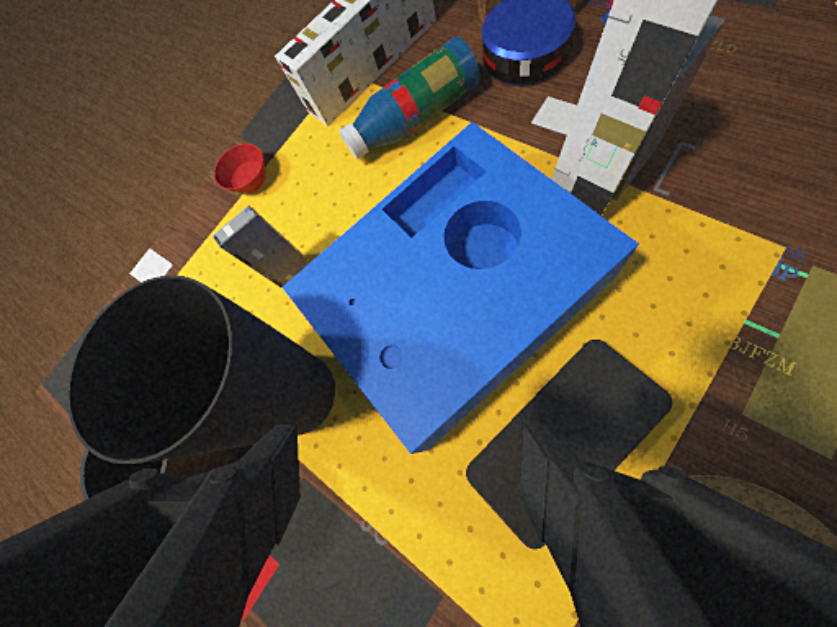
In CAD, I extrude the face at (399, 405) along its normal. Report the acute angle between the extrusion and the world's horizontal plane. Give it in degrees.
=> ~90°.
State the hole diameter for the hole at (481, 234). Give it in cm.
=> ~5.5 cm.
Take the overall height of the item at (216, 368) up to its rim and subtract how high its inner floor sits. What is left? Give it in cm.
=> ~14.1 cm.
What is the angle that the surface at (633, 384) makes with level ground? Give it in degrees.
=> ~0°.
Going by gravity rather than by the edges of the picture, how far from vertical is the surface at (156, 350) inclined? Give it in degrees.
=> ~4°.
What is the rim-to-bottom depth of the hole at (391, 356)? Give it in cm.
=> ~0.5 cm.
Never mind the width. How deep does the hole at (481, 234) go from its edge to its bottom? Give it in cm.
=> ~3.4 cm.
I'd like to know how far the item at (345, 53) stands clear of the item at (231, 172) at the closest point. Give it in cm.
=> ~6.9 cm.
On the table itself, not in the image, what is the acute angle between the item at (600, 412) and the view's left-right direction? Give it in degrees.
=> ~43°.
